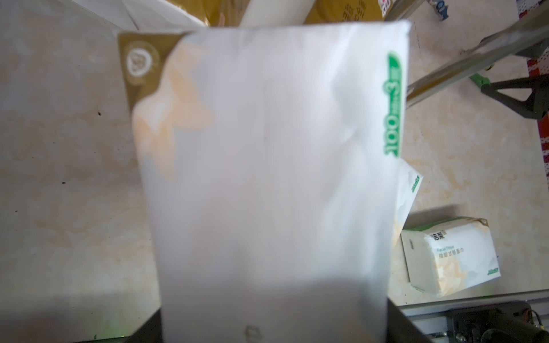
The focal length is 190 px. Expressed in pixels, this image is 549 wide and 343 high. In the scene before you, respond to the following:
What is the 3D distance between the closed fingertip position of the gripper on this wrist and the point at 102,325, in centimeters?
27.6

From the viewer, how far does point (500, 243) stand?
1.290 feet

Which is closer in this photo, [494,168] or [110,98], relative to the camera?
[110,98]

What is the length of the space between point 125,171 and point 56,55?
0.560ft

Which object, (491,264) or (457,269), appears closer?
(457,269)

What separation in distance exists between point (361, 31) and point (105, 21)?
0.299 m

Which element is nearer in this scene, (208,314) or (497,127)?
(208,314)

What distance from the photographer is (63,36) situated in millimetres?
259

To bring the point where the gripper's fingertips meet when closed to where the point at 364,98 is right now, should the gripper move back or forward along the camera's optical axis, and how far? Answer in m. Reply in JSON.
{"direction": "back", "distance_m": 0.044}

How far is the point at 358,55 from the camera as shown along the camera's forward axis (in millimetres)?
50

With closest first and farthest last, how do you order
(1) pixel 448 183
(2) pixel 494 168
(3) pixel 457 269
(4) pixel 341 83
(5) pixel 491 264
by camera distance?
(4) pixel 341 83 < (3) pixel 457 269 < (5) pixel 491 264 < (1) pixel 448 183 < (2) pixel 494 168

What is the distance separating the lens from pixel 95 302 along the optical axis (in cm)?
23.0

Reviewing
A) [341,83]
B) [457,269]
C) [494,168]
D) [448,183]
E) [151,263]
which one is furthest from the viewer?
[494,168]

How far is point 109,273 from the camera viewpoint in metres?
0.236

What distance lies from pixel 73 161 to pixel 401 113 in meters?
0.349

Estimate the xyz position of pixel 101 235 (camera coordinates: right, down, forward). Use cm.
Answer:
(-22.0, 7.7, 24.0)

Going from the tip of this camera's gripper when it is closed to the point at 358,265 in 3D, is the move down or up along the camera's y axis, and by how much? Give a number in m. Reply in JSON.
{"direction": "up", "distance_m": 0.020}

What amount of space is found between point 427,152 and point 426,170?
3.5cm

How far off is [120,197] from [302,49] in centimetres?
29.7

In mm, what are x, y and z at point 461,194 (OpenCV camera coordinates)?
(369, 47, 386)

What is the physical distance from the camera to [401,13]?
0.803ft

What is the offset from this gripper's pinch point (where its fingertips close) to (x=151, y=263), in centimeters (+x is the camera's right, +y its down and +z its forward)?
(-16.3, 6.4, 15.3)

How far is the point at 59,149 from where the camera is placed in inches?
9.51

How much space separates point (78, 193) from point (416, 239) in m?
0.482

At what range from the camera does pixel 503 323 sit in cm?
33.0

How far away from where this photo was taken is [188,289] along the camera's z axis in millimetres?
67

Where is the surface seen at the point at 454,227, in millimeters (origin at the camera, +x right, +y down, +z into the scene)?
(284, 88, 309)
